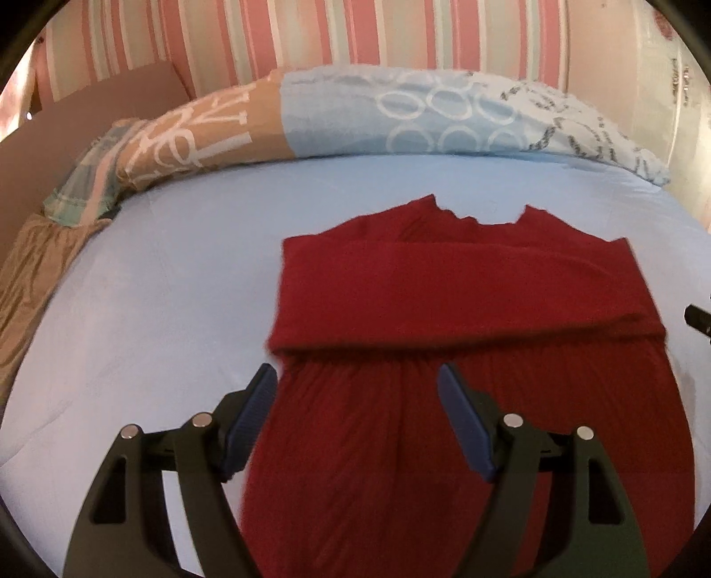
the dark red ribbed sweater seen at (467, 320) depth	18.7 cm
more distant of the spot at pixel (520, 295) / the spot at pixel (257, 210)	the spot at pixel (257, 210)
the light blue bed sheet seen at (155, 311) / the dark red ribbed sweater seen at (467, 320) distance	32.6 cm
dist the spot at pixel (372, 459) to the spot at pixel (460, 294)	13.8 cm
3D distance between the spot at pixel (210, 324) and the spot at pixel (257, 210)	21.1 cm
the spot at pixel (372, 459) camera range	14.5 cm
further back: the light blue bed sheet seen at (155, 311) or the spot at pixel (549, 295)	the light blue bed sheet seen at (155, 311)
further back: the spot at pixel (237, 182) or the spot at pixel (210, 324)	the spot at pixel (237, 182)
